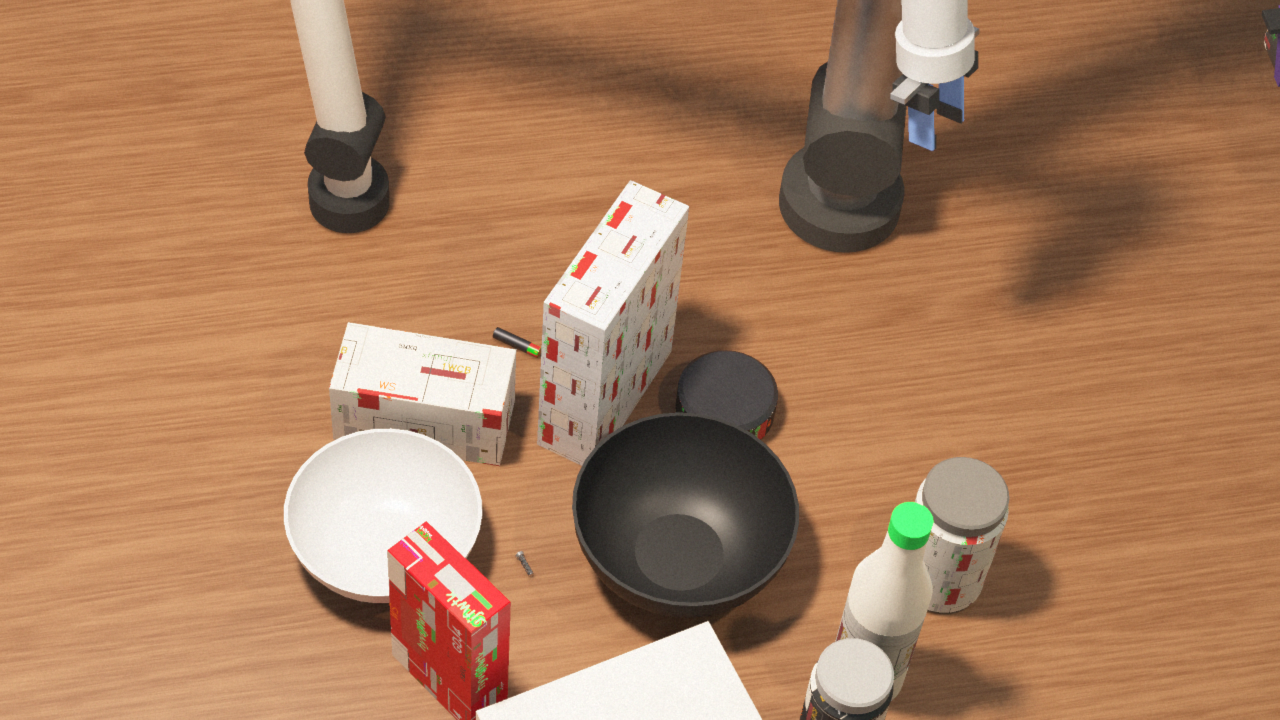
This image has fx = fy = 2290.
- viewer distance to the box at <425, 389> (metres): 1.9
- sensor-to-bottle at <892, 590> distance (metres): 1.7
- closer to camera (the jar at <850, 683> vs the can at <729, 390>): jar
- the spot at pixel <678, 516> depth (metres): 1.9
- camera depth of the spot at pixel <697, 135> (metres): 2.1
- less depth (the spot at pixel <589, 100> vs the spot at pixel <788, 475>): spot at pixel <788, 475>
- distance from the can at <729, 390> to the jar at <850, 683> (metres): 0.3
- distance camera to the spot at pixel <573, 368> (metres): 1.8
